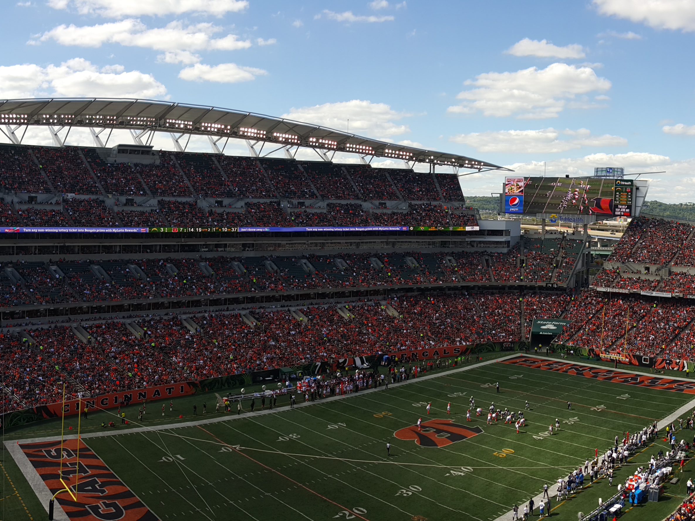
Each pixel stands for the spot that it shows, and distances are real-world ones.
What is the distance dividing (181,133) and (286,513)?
37.0 m

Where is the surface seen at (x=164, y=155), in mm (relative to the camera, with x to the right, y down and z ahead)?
(-13546, -7907, 63997)

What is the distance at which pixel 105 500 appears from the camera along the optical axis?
29265 mm

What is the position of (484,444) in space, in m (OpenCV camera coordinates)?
(5.91, 7.90, 34.76)

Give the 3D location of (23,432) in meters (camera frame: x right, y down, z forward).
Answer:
(-13.76, 7.41, 37.27)

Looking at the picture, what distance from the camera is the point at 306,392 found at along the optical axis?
43.5 metres

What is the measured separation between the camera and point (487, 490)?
96.2ft

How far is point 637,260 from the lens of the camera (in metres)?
63.0

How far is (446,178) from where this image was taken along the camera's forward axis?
76853 mm

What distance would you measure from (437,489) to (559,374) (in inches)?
848

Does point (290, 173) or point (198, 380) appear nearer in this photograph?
point (198, 380)

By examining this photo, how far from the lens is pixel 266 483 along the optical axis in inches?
1210

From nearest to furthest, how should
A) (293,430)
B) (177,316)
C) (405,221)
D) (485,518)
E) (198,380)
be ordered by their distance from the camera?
(485,518), (293,430), (198,380), (177,316), (405,221)

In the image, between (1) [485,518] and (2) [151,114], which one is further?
(2) [151,114]

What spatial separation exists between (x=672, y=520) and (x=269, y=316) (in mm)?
35603

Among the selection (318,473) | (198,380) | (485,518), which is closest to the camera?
(485,518)

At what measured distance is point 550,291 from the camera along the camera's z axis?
2545 inches

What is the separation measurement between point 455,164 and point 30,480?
50765 millimetres

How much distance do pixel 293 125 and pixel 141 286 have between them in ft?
51.9

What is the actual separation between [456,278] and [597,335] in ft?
42.7

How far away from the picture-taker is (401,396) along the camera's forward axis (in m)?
43.9

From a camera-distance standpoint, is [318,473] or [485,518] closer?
[485,518]

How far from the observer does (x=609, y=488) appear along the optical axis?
2854 centimetres
